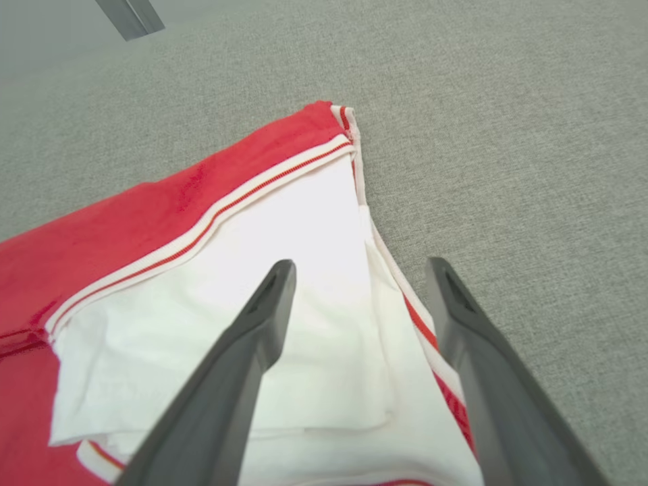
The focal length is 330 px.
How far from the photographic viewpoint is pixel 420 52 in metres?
0.219

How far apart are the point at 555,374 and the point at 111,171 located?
262mm

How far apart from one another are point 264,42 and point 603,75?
0.232 meters

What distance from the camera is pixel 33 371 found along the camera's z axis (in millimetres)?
165

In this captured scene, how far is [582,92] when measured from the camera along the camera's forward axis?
0.183 m

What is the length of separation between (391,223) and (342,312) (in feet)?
0.176

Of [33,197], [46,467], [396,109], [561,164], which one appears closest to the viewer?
[46,467]

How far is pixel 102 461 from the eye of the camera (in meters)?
0.133

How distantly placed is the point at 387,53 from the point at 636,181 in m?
0.166

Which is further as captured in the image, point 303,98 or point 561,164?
point 303,98

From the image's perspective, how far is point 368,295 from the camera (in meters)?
0.140

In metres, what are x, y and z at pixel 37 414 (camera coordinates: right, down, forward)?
(-0.131, 0.078, 0.155)

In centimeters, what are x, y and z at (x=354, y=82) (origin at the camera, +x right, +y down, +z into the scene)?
(2.0, -10.4, 21.5)

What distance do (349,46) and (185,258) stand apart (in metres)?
0.183

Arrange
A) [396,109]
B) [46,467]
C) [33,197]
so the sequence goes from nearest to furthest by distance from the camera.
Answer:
[46,467] < [396,109] < [33,197]

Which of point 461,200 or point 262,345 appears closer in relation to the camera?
point 262,345

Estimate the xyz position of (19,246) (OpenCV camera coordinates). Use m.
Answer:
(-0.168, 0.002, 0.190)

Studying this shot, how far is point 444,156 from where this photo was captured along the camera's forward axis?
6.98 inches

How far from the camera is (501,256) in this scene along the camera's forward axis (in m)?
0.149

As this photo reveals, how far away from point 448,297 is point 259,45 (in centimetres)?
24.9

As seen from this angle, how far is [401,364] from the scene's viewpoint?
130 millimetres

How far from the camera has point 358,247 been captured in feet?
0.487

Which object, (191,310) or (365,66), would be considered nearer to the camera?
(191,310)
